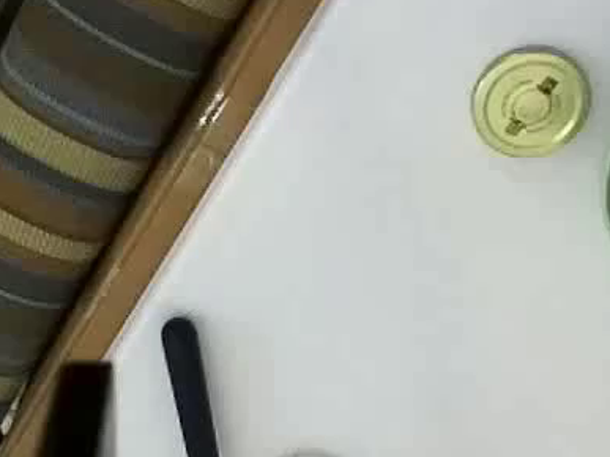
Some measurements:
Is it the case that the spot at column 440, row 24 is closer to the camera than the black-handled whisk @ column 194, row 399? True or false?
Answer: True.
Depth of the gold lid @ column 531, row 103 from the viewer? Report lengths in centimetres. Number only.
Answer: 69.6
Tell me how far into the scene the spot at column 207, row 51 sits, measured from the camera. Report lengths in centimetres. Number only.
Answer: 76.8
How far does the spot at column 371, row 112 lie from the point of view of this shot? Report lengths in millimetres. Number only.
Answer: 708
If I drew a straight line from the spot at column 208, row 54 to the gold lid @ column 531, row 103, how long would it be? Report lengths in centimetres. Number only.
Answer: 21.6
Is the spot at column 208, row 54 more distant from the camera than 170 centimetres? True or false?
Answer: False.
